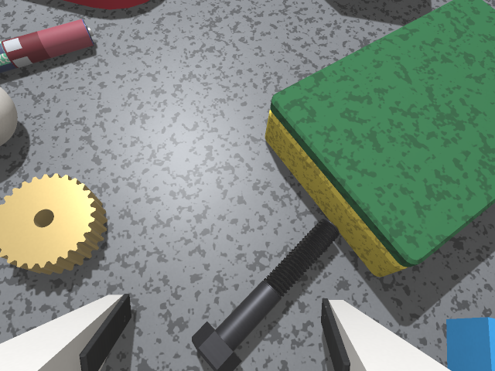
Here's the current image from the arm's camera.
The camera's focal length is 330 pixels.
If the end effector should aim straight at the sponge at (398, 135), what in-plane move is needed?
Right by 5.3cm, then up by 4.9cm

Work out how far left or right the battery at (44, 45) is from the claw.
Left by 7.6cm

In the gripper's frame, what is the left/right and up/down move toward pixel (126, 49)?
Left by 4.9cm, then up by 8.2cm

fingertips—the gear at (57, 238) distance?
5.4cm

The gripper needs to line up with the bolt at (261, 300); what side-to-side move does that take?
Right by 1.1cm

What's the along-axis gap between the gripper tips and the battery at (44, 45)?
5.1cm

